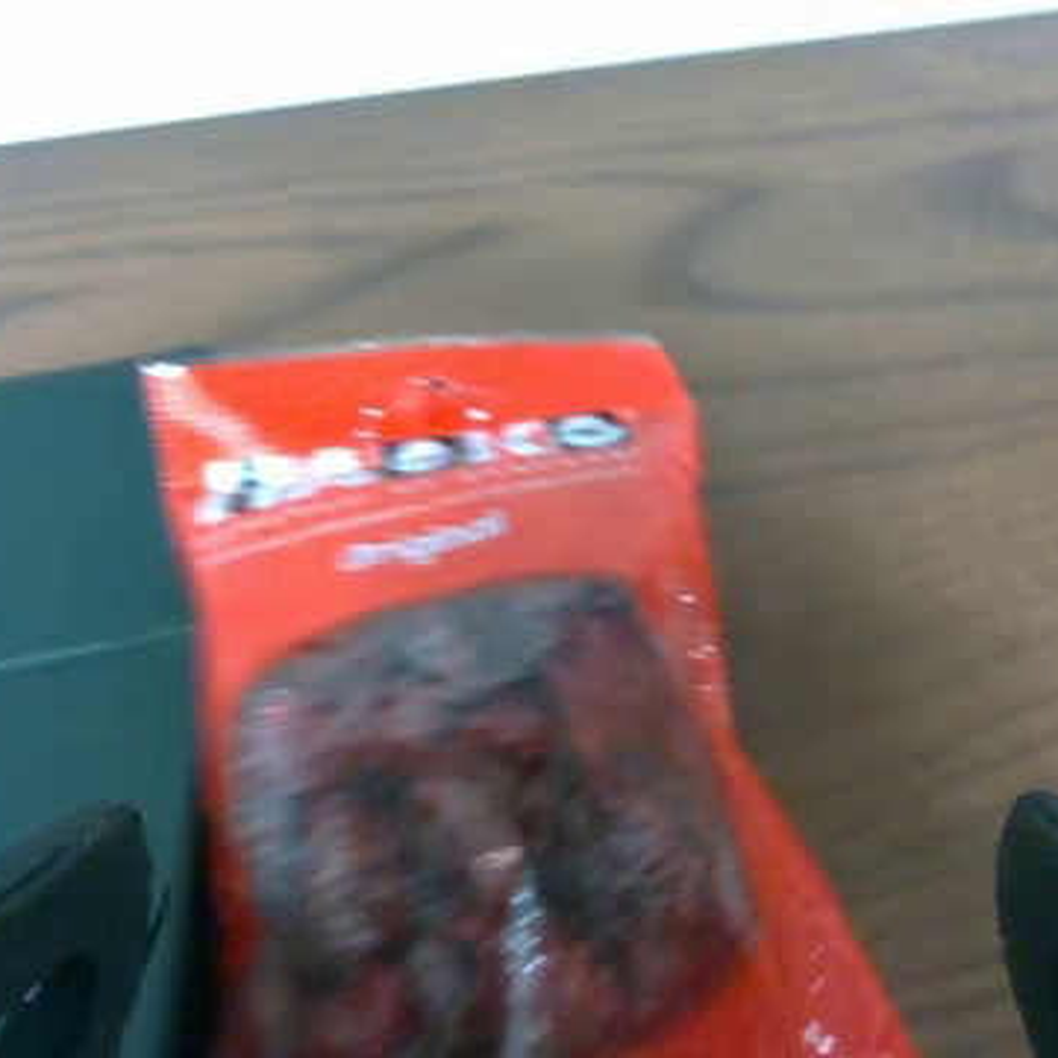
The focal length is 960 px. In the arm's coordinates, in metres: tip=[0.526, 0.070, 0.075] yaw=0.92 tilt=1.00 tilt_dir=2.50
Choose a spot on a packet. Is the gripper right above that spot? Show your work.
Packet: at (521, 883)
Where the gripper would land: (563, 960)
Offset right in the image ≈ -0.006 m
Offset up in the image ≈ 0.010 m
Image right, in the arm's axes = (cos(yaw), sin(yaw)) = (cos(0.92), sin(0.92)) = (0.606, 0.796)
Image up, in the arm's axes = (-sin(yaw), cos(yaw)) = (-0.796, 0.606)
Move = offset right × image right + offset up × image up = -0.006 × (0.606, 0.796) + 0.010 × (-0.796, 0.606) = (-0.012, 0.001) m
Goal = tip + move = (0.526, 0.070) + (-0.012, 0.001) = (0.514, 0.071) m
Length of the move = √((-0.012)² + 0.001²) = 0.012 m
Lined up (within 0.02 m)? 0.012 < 0.02, so yes
